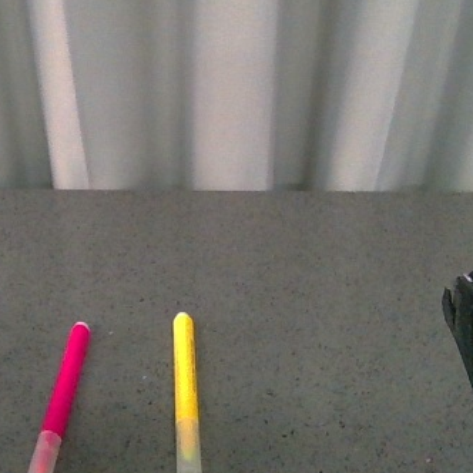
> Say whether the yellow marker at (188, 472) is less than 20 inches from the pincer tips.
Yes
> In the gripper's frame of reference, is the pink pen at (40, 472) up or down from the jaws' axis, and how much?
Down 11.0 inches
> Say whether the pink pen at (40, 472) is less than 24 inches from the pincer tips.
Yes
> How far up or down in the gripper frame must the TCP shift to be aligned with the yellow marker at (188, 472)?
Down 11.0 inches
